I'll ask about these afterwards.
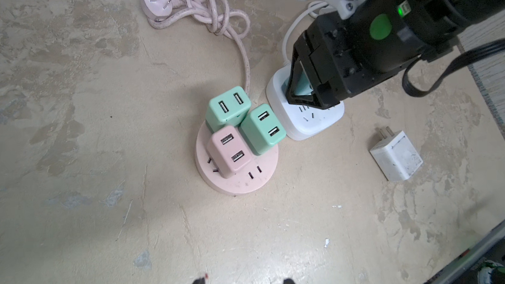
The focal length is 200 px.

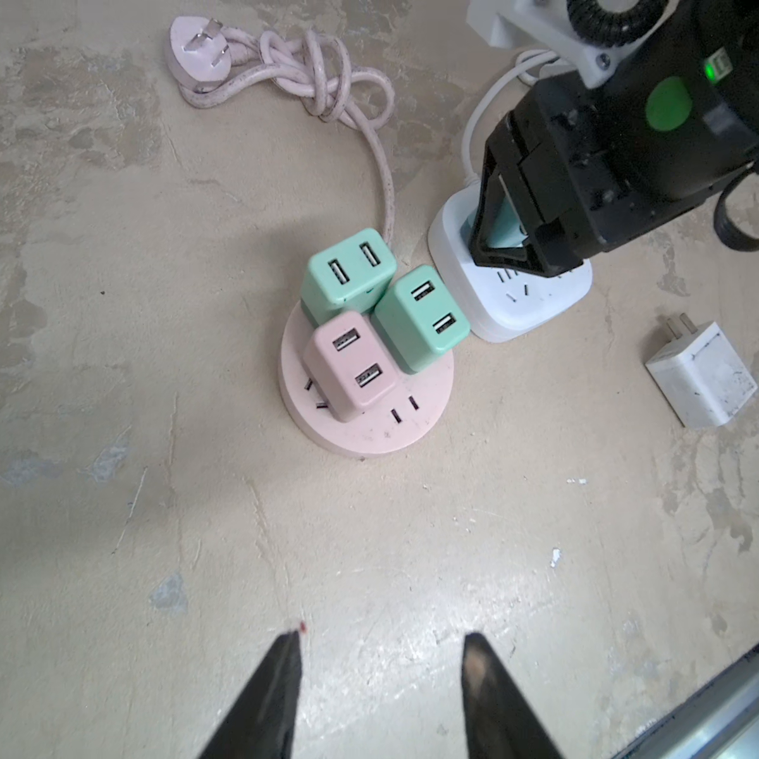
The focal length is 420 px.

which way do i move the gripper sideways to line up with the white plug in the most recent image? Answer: Left.
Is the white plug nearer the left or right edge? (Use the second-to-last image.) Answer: Left.
